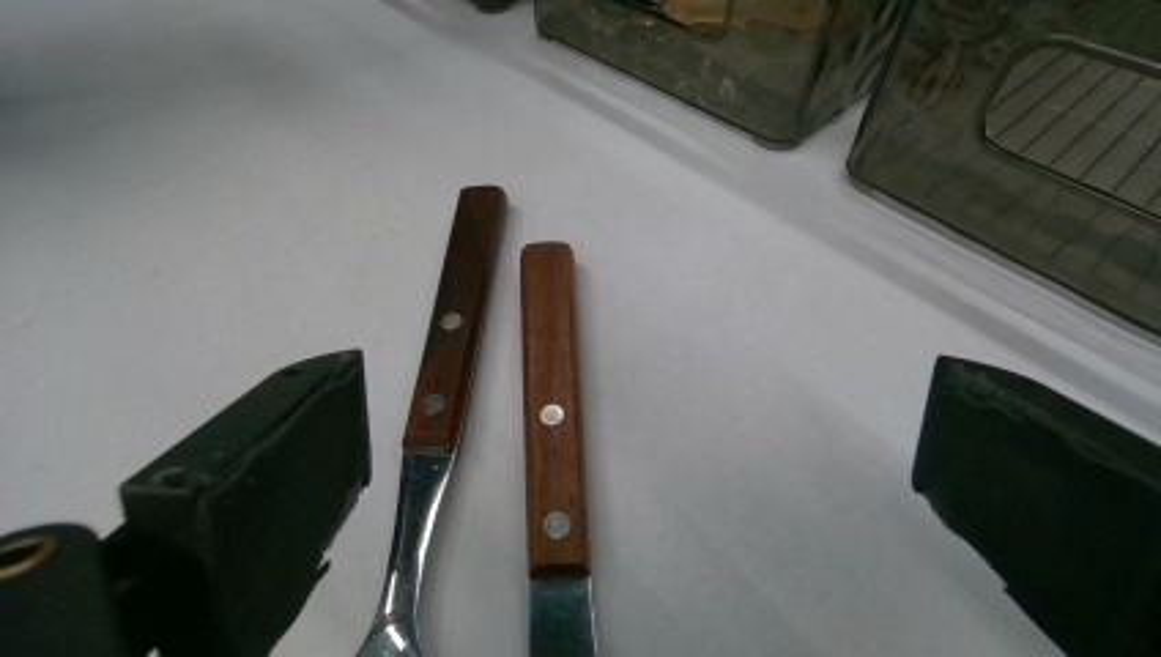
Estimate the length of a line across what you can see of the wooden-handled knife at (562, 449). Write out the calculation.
Real span ≈ 1.3 cm
Endpoints: (527, 451), (582, 449)
Span in the image = √((582 - 527)² + (451 - 449)²) = 55 px
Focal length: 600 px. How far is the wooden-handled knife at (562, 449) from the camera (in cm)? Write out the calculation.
Depth = focal length · real span / span in the image = 600 · 1.3 / 55 = 14.2 cm
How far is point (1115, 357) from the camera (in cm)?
15.5
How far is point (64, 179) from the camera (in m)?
0.233
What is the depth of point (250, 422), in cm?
6.7
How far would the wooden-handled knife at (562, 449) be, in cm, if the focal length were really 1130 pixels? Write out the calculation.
Depth = focal length · real span / span in the image = 1130 · 1.3 / 55 = 26.7 cm
